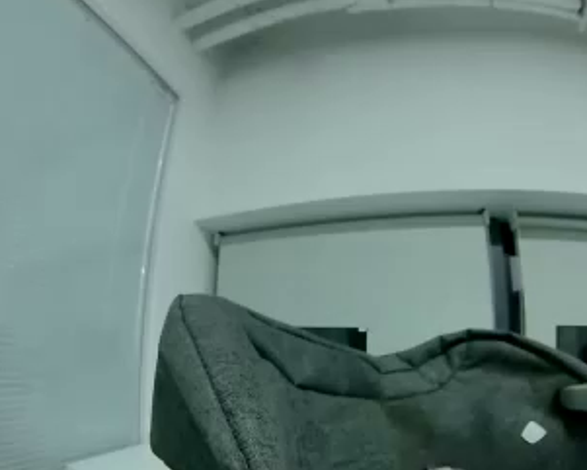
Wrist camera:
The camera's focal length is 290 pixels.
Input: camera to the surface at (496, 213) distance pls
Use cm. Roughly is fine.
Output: The surface at (496, 213) sits about 120 centimetres away.
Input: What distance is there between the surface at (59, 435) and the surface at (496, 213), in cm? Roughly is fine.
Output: It's about 184 centimetres.
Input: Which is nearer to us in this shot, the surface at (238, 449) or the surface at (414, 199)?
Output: The surface at (238, 449) is closer.
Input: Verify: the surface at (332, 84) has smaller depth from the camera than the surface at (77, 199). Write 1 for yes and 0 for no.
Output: 0
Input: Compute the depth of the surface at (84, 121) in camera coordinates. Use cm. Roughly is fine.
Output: Roughly 91 centimetres from the viewpoint.
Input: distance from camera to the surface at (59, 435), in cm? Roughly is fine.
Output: 58 centimetres.
